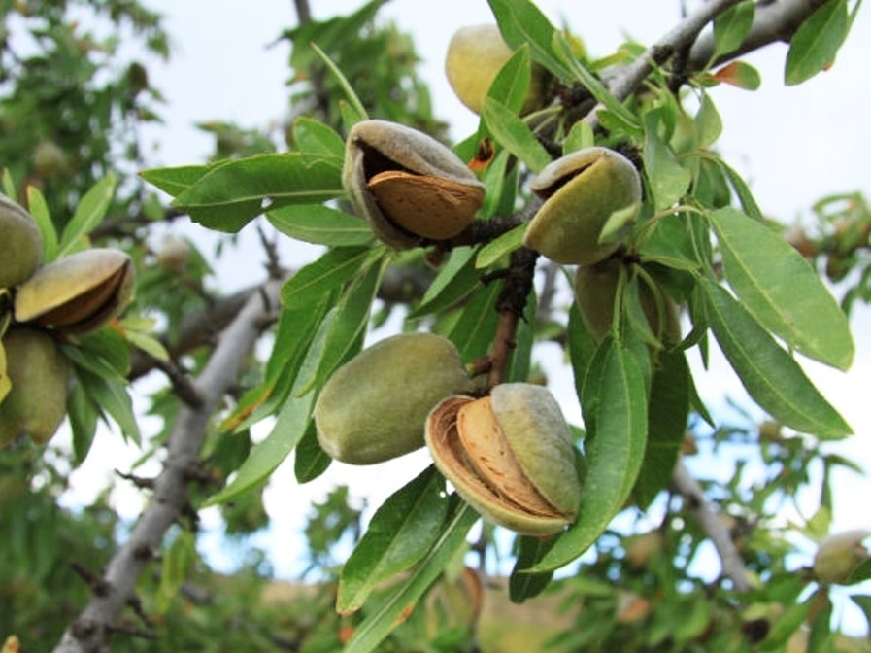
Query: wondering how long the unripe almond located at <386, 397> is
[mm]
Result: 44 mm
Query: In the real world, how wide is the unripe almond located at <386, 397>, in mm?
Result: 29 mm
